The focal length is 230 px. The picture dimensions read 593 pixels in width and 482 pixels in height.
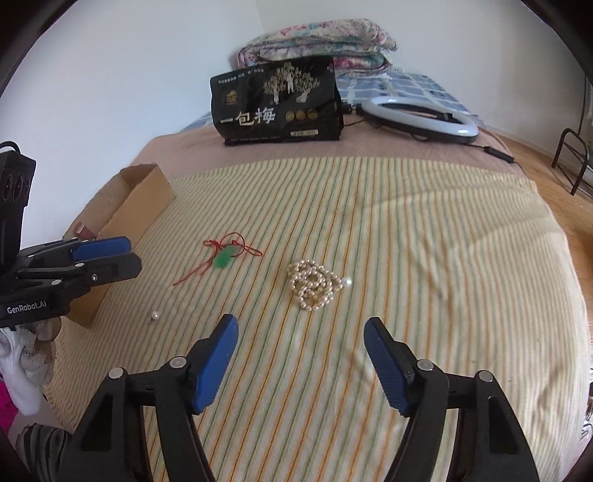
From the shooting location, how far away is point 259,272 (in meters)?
0.203

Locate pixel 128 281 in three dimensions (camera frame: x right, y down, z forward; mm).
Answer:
(-213, 29, 229)

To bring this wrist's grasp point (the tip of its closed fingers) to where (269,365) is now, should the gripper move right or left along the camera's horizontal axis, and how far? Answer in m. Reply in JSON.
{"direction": "left", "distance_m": 0.021}

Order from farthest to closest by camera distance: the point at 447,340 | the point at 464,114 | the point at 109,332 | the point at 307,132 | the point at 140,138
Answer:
1. the point at 140,138
2. the point at 464,114
3. the point at 307,132
4. the point at 109,332
5. the point at 447,340

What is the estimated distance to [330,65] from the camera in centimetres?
25.7

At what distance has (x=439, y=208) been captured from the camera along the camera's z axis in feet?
0.688

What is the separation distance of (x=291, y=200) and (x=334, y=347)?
0.553ft

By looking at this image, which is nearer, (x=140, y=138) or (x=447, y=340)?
(x=447, y=340)

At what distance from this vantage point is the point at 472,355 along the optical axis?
0.403 ft

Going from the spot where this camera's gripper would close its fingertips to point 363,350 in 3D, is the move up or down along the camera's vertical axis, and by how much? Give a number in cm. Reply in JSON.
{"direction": "down", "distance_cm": 2.9}

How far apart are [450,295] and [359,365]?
94 millimetres

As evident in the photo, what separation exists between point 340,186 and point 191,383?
9.61 inches

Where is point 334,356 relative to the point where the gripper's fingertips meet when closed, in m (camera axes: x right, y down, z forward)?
(0.025, 0.033, 0.020)

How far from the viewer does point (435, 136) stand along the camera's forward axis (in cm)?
29.3

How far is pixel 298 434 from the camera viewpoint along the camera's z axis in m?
0.119

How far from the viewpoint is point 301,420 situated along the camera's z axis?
12.5cm

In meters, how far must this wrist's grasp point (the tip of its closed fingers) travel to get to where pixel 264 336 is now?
0.051

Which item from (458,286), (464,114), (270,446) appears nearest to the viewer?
(270,446)

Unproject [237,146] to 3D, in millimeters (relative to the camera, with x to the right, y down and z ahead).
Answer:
(-117, -215, 393)

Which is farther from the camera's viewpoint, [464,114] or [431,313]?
[464,114]

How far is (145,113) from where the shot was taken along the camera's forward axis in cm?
51.9

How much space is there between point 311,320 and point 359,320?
0.036m

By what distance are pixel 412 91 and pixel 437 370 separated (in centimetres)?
95.1

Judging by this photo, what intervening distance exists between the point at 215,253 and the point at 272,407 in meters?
0.158

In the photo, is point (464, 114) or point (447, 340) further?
point (464, 114)

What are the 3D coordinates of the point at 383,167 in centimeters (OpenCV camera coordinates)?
(11.1, -11.7, 26.5)

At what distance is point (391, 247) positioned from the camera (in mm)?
193
